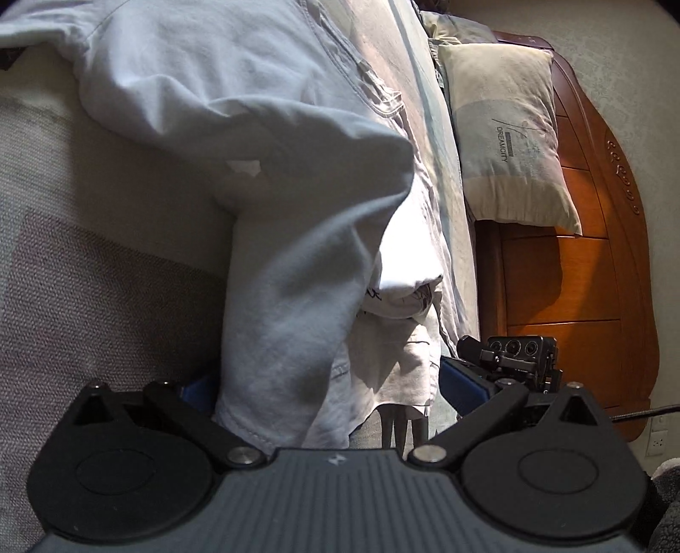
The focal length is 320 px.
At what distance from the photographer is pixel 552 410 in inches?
2.61

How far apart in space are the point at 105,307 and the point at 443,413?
0.458 meters

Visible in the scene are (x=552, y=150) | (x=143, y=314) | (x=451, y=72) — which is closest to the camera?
(x=143, y=314)

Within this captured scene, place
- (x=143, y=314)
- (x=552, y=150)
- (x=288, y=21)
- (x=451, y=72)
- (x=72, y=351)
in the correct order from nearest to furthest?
(x=72, y=351) → (x=143, y=314) → (x=288, y=21) → (x=552, y=150) → (x=451, y=72)

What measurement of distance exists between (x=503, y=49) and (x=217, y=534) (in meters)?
1.168

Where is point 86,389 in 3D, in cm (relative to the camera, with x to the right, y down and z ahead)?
(-7.9, 3.3, 7.3)

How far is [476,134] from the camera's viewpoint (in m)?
0.732

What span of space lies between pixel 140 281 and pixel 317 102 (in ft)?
0.584

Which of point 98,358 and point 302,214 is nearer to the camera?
point 98,358

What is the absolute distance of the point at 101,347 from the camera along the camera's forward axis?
0.083 meters

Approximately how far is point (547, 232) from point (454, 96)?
50.0cm

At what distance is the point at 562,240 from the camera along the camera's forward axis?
0.773 meters

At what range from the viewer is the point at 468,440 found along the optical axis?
63mm

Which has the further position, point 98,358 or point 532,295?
point 532,295

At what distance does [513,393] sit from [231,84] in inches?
7.29

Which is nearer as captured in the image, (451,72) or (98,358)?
(98,358)

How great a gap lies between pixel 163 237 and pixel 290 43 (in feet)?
0.575

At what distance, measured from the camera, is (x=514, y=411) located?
75 millimetres

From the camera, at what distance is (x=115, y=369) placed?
0.087 meters

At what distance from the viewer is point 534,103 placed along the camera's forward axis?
0.673 meters

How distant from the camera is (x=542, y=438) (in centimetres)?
5.5

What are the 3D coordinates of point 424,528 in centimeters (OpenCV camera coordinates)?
(1.4, 3.9, 3.9)

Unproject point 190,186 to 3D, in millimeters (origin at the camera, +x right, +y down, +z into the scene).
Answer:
(-62, -43, 120)
